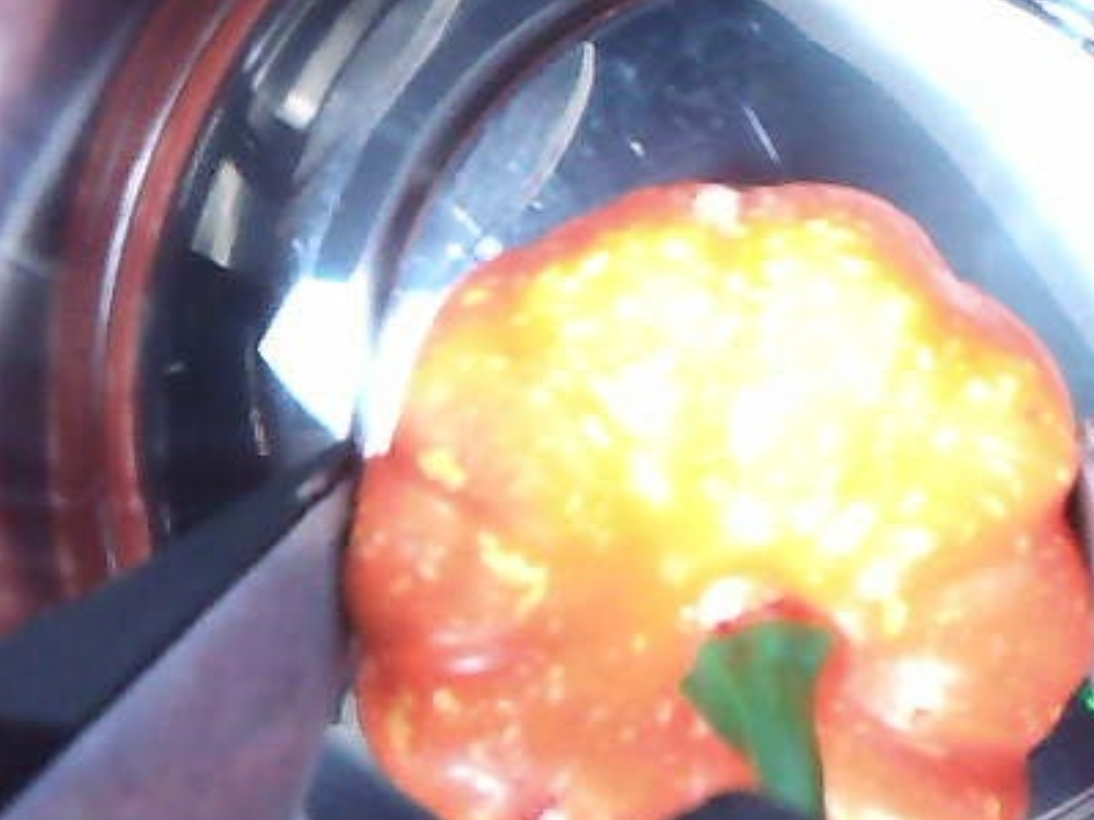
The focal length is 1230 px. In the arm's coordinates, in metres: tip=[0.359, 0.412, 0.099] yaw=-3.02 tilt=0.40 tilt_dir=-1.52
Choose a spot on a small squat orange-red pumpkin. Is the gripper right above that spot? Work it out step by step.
Small squat orange-red pumpkin: pixel (725, 489)
Spot straight below the gripper: (717, 473)
Error right in the image ≈ -0.001 m
Error up in the image ≈ 0.003 m
Image right, in the arm's axes = (cos(yaw), sin(yaw)) = (cos(-3.02), sin(-3.02)) = (-0.993, -0.121)
Image up, in the arm's axes = (-sin(yaw), cos(yaw)) = (0.121, -0.993)
Move = error right · image right + error up · image up = -0.001 · (-0.993, -0.121) + 0.003 · (0.121, -0.993) = (0.001, -0.003) m
Target = tip + move = (0.359, 0.412) + (0.001, -0.003) = (0.360, 0.409) m
Distance to move = √(0.001² + (-0.003)²) = 0.003 m
Lined up (within 0.02 m)? 0.003 < 0.02, so yes
